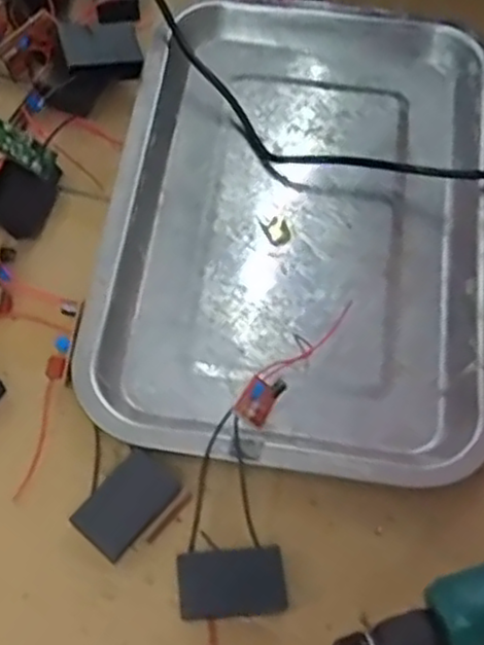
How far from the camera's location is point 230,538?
34.7cm

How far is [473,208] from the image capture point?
0.43 meters

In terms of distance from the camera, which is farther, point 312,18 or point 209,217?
point 312,18

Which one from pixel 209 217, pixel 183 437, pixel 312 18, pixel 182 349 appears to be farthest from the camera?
pixel 312 18

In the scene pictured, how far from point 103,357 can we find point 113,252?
0.207ft

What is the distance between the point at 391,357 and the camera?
1.311ft

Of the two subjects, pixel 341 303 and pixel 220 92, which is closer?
pixel 341 303

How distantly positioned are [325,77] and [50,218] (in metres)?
0.20

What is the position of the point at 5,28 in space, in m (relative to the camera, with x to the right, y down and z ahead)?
(-0.145, -0.180, 0.456)

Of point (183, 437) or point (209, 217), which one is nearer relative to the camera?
point (183, 437)

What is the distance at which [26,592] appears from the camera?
12.98 inches

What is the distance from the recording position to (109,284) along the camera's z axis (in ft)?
1.30

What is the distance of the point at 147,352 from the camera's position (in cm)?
39.0

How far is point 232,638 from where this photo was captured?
0.33 metres

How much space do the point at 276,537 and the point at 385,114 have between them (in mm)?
280

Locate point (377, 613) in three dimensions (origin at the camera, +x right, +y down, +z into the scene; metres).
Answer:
(0.062, 0.135, 0.340)

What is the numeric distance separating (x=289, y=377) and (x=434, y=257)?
0.12m

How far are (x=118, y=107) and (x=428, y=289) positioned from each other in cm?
21.9

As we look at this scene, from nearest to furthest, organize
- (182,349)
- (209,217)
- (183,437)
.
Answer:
(183,437), (182,349), (209,217)

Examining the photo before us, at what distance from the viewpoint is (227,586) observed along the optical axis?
33.0 centimetres

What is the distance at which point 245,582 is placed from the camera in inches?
13.03

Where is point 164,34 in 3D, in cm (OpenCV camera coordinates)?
(-5.0, -18.0, 47.8)

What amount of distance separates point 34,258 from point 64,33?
141 mm
